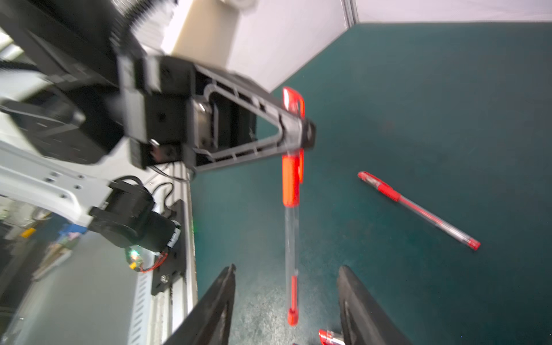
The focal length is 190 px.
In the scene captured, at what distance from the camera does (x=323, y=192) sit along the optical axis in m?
0.325

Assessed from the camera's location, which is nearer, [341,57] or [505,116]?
[505,116]

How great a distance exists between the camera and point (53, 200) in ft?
0.903

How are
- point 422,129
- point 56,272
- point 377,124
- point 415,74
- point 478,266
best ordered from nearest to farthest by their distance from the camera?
1. point 478,266
2. point 422,129
3. point 377,124
4. point 415,74
5. point 56,272

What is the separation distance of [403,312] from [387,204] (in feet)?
0.383

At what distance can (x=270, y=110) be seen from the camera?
12.5 centimetres

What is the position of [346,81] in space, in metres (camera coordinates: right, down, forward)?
(0.165, -0.205, 0.492)

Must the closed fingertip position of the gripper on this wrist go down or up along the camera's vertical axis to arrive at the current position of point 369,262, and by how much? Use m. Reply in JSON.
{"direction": "down", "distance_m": 0.056}

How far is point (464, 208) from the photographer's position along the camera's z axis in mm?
226

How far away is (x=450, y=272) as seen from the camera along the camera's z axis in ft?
0.654

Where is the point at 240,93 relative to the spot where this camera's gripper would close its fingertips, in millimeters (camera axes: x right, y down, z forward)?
(-28, -97, 33)

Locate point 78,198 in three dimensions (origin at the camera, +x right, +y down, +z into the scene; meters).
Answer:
(-0.295, 0.040, 0.280)

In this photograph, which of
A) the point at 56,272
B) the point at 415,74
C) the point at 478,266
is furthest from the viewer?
the point at 56,272

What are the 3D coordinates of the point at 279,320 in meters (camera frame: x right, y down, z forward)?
(-0.003, 0.177, 0.241)

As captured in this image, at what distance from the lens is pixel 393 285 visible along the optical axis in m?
0.213

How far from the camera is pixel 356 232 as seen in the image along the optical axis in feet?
0.864

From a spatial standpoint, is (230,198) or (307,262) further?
(230,198)

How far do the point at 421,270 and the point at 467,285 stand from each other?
0.120 feet

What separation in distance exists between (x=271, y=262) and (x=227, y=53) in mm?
259

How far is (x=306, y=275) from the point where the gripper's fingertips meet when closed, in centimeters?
18.6

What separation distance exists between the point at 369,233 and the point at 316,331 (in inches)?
4.89

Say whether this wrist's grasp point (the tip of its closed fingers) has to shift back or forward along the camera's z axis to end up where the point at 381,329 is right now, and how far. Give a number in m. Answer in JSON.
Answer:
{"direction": "back", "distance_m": 0.040}

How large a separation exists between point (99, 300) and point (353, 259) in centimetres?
53.0

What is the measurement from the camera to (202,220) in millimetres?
418

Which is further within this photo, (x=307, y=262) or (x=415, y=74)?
(x=415, y=74)

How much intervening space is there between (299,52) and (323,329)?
0.705 m

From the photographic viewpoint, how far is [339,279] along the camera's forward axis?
0.084 metres
